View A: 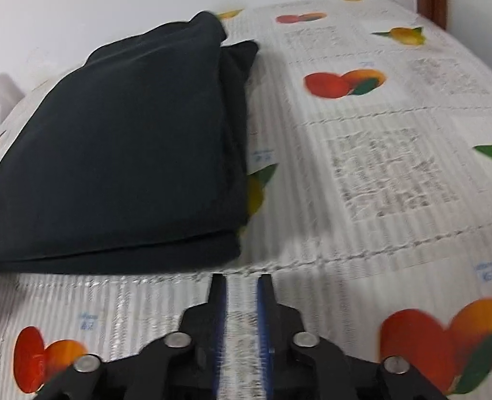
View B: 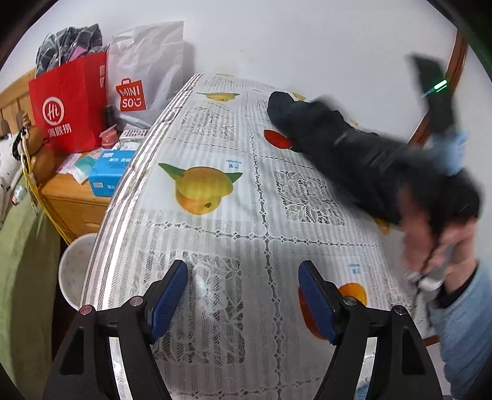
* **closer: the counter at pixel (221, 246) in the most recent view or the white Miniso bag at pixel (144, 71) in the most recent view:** the counter
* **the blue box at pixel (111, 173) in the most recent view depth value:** 28.5 cm
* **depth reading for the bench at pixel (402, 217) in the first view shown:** 16.0 cm
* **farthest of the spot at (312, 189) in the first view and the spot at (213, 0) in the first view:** the spot at (213, 0) in the first view
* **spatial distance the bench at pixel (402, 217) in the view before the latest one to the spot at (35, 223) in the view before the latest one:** 24.2 cm
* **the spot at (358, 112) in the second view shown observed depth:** 55.1 cm
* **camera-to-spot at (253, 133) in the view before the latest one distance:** 23.9 cm
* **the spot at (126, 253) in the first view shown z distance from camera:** 16.2 cm
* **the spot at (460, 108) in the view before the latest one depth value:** 20.9 cm
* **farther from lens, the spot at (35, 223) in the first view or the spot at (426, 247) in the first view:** the spot at (35, 223) in the first view
